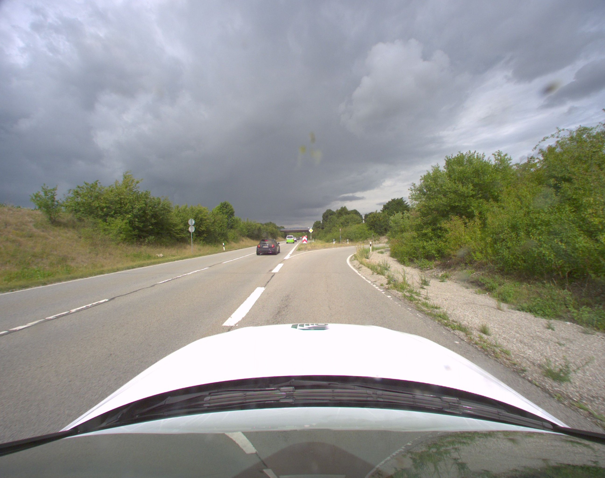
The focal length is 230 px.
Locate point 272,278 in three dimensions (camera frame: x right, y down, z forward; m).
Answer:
(-1.26, 1.49, 8.37)

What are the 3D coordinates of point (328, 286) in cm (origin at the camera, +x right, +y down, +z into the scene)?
(66, 145, 680)

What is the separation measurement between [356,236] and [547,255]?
141ft

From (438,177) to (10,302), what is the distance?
53.5ft

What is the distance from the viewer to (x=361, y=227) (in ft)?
162

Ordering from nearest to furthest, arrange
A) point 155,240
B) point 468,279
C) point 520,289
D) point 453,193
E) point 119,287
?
point 520,289, point 119,287, point 468,279, point 453,193, point 155,240

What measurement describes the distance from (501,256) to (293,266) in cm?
821

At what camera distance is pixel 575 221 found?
236 inches

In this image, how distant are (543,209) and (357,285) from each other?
244 inches

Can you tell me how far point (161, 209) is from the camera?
21497mm

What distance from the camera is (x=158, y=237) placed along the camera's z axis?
2270cm

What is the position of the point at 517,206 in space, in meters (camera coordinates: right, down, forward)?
(8.04, -1.18, 8.64)

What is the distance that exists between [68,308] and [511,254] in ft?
39.3

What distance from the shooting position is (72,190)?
58.8 feet

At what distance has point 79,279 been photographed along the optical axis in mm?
8539

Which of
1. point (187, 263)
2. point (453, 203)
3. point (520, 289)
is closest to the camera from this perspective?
point (520, 289)

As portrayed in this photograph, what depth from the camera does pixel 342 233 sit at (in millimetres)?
51507

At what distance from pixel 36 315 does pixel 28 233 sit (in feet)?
44.0

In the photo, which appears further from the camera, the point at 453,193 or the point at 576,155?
the point at 453,193

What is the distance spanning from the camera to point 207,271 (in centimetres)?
1035

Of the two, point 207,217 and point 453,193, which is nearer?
point 453,193

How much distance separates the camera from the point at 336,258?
51.2ft

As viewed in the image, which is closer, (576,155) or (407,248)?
(576,155)
